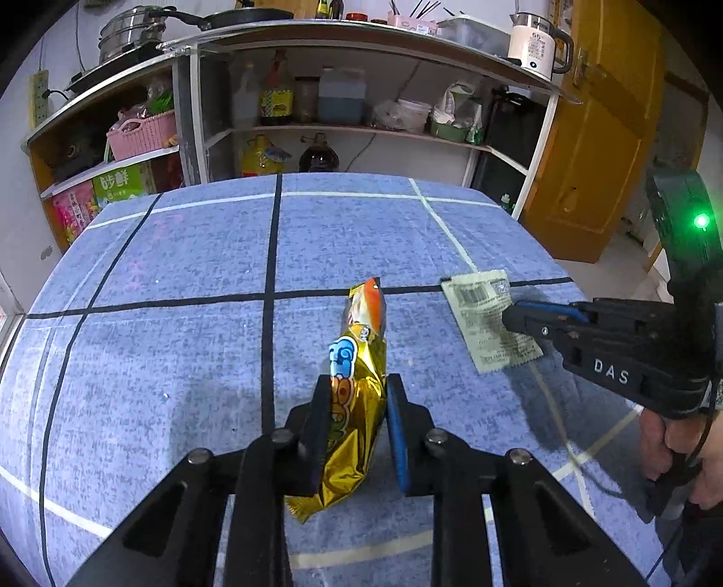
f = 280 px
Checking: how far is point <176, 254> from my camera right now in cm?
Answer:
19.6 centimeters.
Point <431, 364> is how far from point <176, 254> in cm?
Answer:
21.4 centimeters.
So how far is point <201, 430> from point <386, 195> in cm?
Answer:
29.2 centimeters.
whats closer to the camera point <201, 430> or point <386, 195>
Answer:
Point <201, 430>.
